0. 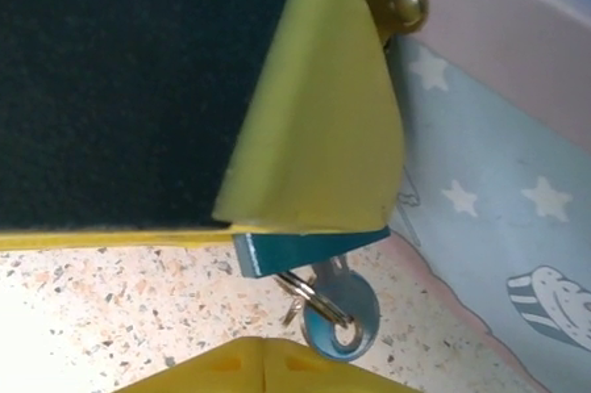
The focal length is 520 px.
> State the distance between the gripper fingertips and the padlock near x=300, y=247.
3.2 cm away.
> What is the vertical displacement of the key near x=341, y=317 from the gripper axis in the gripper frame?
Move 1.4 cm up.
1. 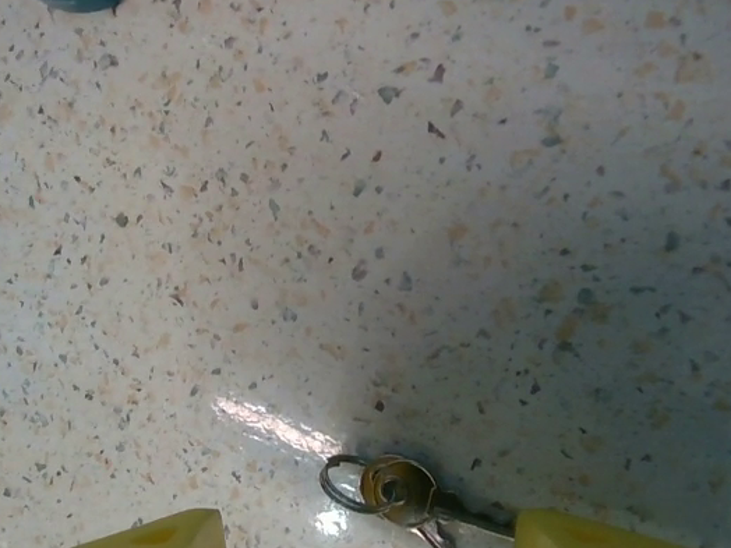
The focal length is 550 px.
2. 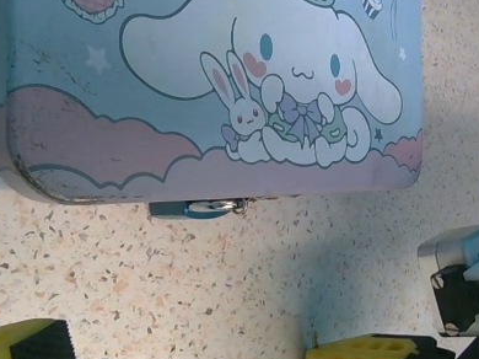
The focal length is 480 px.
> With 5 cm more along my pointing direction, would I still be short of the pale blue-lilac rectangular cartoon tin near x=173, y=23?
yes
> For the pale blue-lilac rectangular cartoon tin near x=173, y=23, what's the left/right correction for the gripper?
For the pale blue-lilac rectangular cartoon tin near x=173, y=23: 3.4 cm to the left.
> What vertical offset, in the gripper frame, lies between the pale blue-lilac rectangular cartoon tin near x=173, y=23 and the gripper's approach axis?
Nudge it 5.0 cm up.
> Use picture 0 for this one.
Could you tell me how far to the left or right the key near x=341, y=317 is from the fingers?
It's 1.2 cm to the right.
